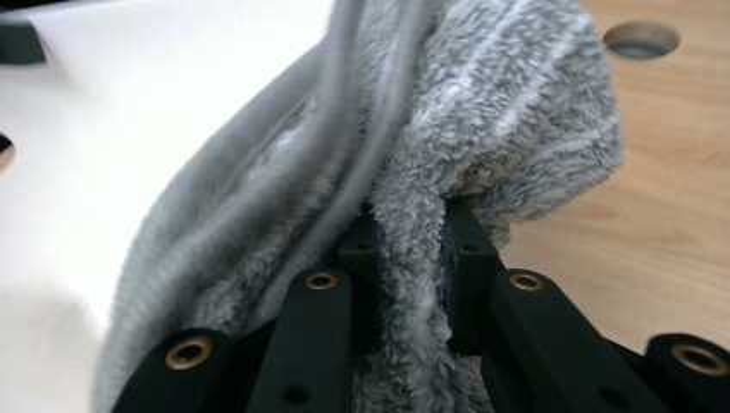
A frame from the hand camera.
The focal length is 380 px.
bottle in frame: False.
towel position in the image: (482, 112)
